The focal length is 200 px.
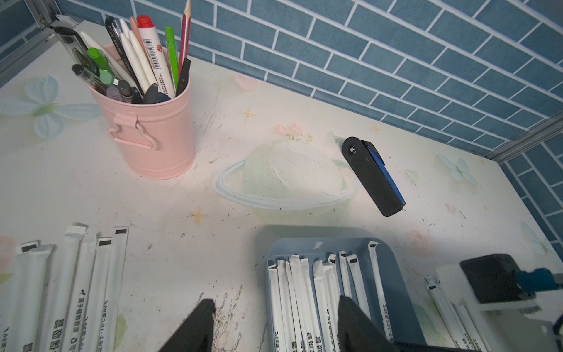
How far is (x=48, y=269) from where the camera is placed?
0.641 feet

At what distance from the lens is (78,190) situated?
0.24 meters

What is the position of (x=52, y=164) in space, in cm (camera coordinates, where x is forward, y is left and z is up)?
(24.3, 27.3, 2.8)

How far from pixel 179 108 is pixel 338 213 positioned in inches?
10.81

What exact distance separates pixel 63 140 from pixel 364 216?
46.0 cm

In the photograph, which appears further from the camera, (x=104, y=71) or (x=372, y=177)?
(x=372, y=177)

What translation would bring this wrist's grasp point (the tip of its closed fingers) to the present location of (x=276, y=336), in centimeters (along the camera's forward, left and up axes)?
(12.2, -0.2, -10.2)

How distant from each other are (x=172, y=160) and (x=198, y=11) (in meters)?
0.33

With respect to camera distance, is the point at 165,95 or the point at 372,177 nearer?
the point at 165,95

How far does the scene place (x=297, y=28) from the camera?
1.329ft

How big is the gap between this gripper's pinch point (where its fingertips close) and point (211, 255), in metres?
0.17

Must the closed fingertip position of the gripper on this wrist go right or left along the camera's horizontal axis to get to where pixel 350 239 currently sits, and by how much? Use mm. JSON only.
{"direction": "right", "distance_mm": 106}

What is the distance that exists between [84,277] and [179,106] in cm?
19.0

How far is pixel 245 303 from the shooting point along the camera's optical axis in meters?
0.23

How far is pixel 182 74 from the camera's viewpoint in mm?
208

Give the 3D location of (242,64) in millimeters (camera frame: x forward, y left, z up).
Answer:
(463, 78, 272)

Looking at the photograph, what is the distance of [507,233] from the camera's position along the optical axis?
18.33 inches

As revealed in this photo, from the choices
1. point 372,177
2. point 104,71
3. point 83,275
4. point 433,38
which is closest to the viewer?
point 104,71

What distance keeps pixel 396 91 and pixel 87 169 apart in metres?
0.64

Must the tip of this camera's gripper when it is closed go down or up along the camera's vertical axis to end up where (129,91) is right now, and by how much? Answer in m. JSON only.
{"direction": "up", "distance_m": 0.126}

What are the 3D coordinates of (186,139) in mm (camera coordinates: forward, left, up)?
(251, 113, 58)

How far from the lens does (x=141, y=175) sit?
0.27 meters

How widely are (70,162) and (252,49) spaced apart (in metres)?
0.38

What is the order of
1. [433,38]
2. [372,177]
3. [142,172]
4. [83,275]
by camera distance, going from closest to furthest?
1. [83,275]
2. [142,172]
3. [372,177]
4. [433,38]

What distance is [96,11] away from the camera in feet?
1.32

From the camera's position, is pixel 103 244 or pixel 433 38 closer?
pixel 103 244

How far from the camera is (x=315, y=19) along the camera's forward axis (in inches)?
15.43
